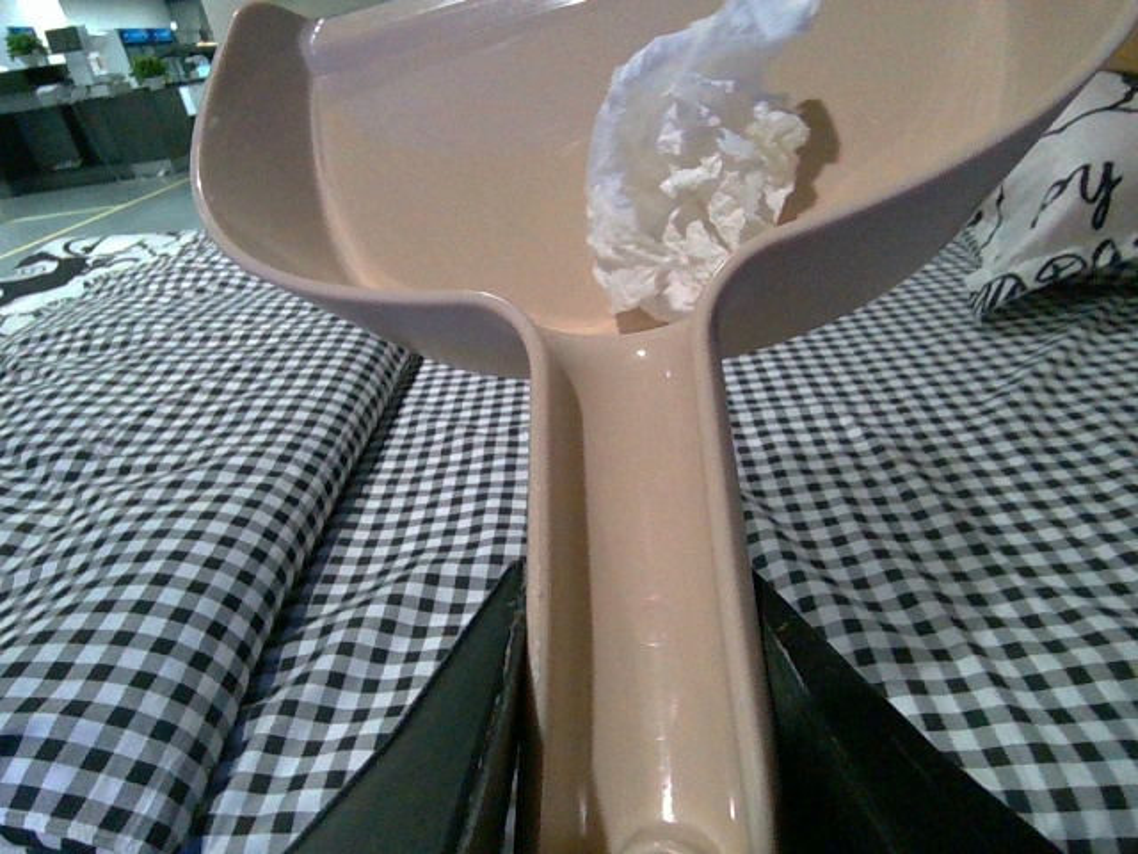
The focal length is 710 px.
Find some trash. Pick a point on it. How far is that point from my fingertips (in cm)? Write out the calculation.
Where the fingertips would meet: pixel (630, 586), depth ≈ 10.2 cm
Trash: pixel (685, 178), depth ≈ 16.3 cm
Ahead = object depth − fingertip depth = 16.3 − 10.2 = 6.1 cm
Right of the fingertips ≈ 1.8 cm
Down from the fingertips ≈ -8.1 cm
Straight-line distance = √(ahead² + right² + down²) = √(6.1² + 1.8² + (-8.1)²) = 10.3 cm
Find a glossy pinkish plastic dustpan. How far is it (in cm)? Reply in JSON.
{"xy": [447, 178], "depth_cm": 21.3}
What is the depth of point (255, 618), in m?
0.43
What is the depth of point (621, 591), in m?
0.09
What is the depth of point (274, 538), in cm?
48.4
